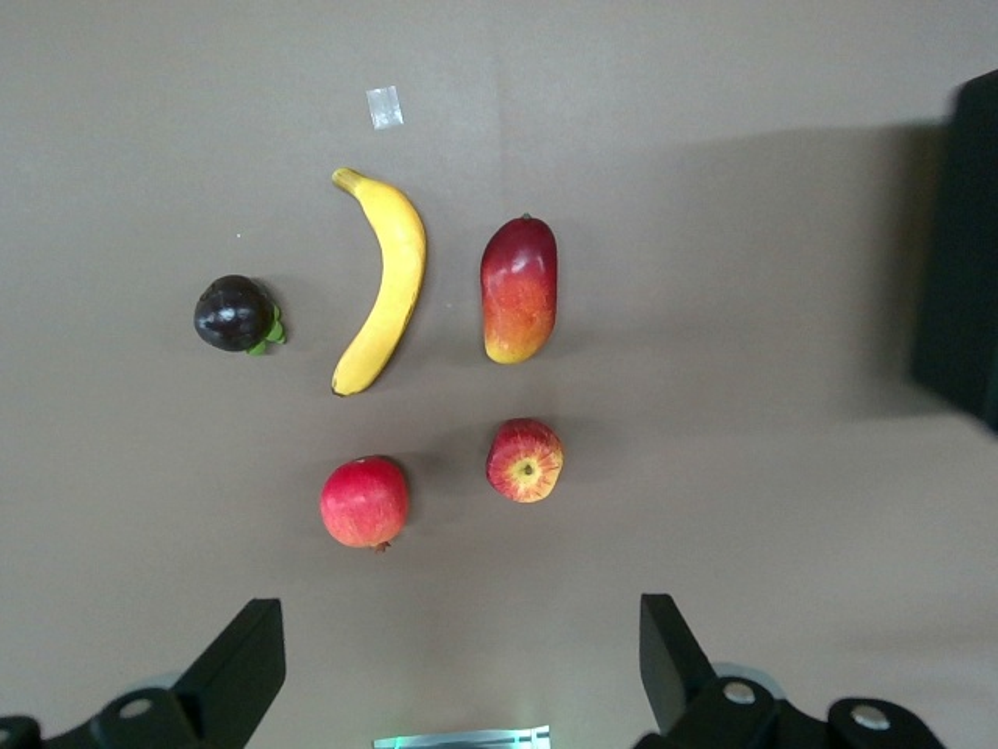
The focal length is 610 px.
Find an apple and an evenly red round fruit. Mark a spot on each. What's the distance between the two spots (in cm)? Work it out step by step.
Apple: at (524, 461), depth ≈ 51.6 cm
Evenly red round fruit: at (365, 495), depth ≈ 51.6 cm
Difference across the image ≈ 13.9 cm
Depth difference = 51.6 − 51.6 = 0.0 cm
Straight-line distance = √(difference across the image² + depth difference²) = √(13.9² + 0.0²) = 13.9 cm
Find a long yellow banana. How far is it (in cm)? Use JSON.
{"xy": [396, 225], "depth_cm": 48.6}
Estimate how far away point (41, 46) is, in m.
0.465
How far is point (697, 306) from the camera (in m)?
0.542
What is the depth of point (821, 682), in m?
0.666
